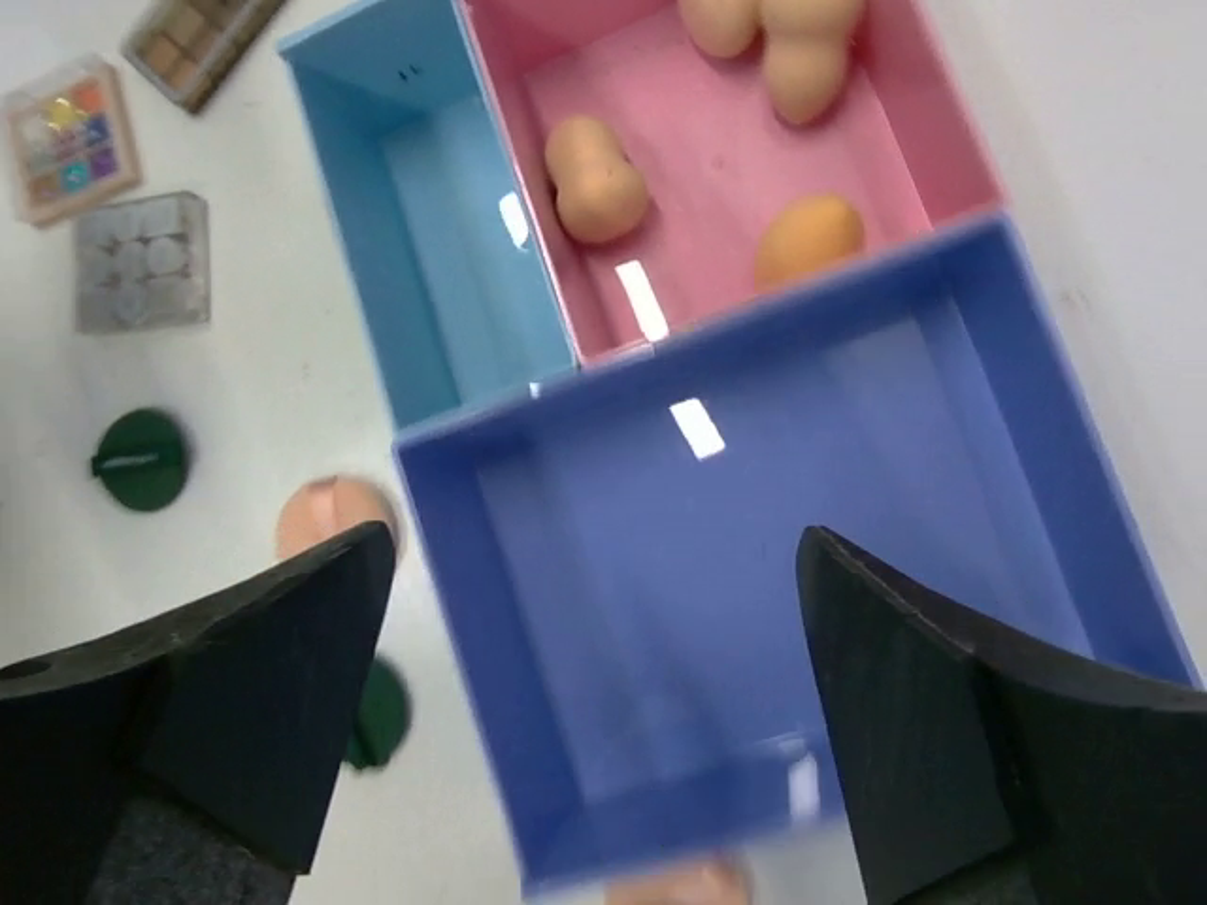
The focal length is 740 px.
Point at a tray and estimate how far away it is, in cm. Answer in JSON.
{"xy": [613, 519], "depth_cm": 32.2}
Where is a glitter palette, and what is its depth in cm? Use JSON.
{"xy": [68, 127], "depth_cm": 39.2}
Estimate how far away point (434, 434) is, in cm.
26.9
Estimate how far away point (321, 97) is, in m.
0.306
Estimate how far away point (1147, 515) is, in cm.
28.5
